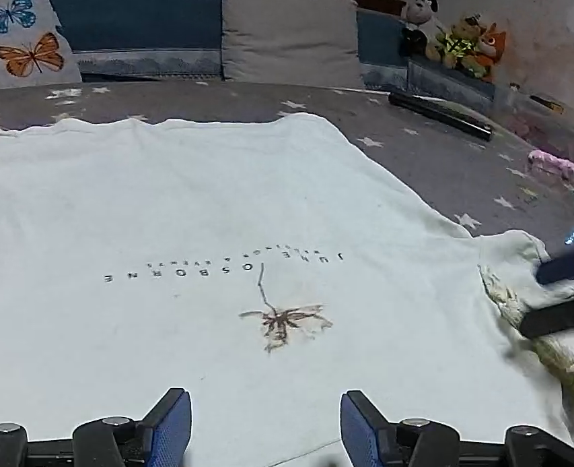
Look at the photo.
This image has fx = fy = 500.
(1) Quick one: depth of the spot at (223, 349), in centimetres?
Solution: Depth: 22.9cm.
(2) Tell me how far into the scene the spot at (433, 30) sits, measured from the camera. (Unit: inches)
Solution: 84.7in, roughly.
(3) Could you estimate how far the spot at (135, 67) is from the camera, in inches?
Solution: Approximately 69.6in.
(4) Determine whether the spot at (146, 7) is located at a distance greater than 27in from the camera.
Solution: Yes.
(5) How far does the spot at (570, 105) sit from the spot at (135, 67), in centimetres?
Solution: Approximately 164.3cm.
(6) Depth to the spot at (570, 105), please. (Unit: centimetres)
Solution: About 164.0cm from the camera.
